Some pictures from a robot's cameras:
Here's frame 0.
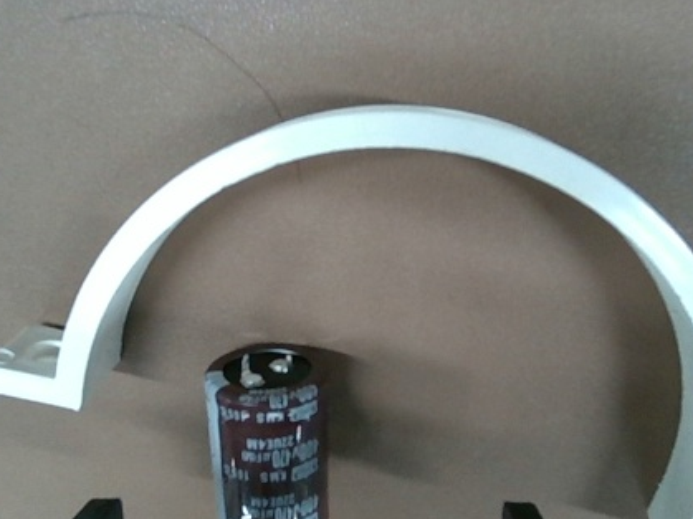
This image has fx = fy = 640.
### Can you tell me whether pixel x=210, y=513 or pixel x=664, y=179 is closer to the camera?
pixel x=664, y=179

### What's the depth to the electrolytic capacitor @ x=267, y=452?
14.8 centimetres

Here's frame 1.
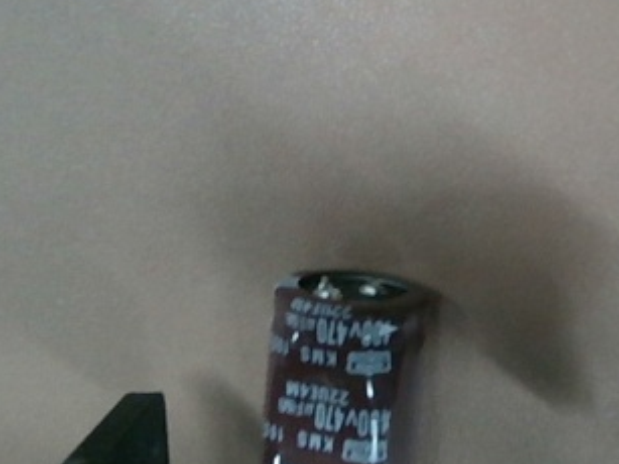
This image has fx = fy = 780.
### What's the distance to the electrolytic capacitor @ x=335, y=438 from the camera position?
14.8 centimetres

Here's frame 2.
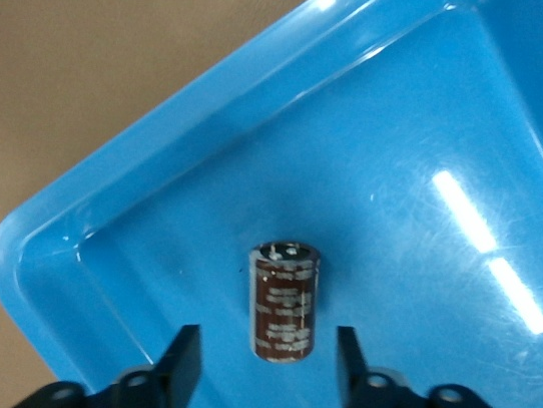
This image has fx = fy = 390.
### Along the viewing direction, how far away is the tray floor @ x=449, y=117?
15.4 centimetres

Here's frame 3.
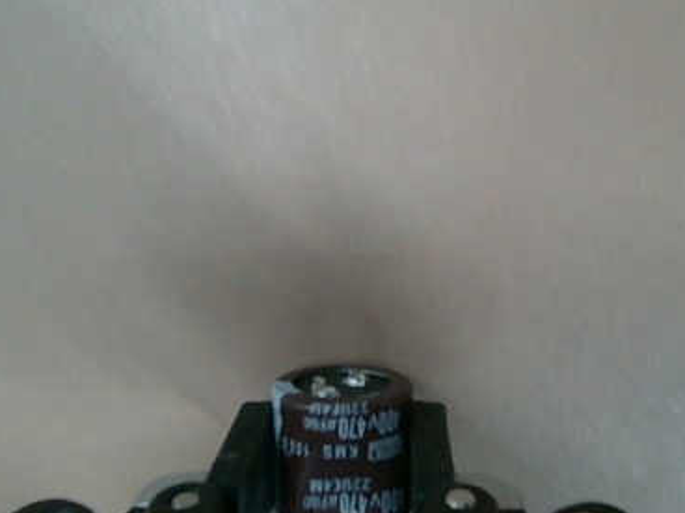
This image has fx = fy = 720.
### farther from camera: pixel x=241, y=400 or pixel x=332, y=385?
pixel x=241, y=400

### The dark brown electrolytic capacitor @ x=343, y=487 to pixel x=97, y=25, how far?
11.8 centimetres

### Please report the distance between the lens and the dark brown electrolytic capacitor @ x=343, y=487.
14.6 centimetres

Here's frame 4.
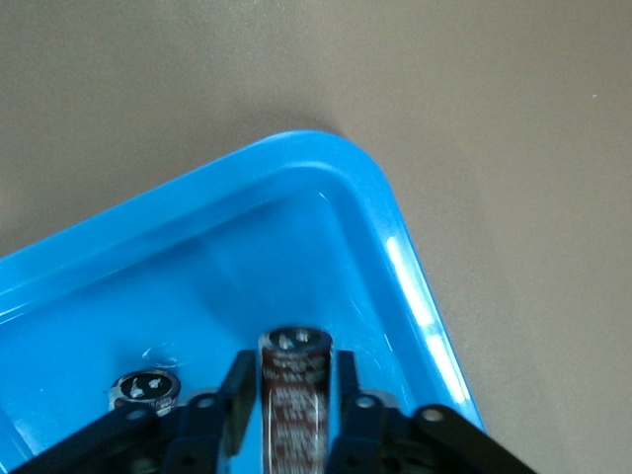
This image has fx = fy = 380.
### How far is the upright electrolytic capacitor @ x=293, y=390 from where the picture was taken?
14.2 centimetres

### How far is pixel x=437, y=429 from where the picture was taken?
10.3 centimetres

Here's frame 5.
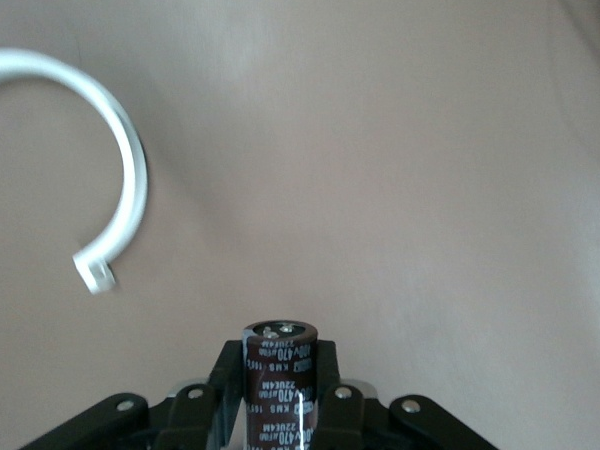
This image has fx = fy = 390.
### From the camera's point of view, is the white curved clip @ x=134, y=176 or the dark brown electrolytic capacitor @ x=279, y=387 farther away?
the white curved clip

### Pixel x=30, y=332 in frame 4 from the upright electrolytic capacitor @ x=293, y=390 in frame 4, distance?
13.6 centimetres

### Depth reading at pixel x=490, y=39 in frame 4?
16.6 centimetres

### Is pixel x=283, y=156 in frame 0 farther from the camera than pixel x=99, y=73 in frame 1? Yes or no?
no

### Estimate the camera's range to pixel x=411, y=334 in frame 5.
32.7 centimetres

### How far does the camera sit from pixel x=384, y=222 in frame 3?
17.1 centimetres

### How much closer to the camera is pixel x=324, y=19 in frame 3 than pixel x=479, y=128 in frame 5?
13.3 centimetres

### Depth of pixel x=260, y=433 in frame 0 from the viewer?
14.7 centimetres

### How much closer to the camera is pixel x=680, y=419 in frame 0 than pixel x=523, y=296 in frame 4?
2.6 centimetres

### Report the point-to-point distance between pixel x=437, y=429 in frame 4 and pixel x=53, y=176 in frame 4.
18.5 centimetres

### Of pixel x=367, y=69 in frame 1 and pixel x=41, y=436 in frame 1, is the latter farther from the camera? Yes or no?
yes

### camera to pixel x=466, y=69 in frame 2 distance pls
14.9 centimetres

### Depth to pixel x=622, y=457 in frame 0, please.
16.8 centimetres

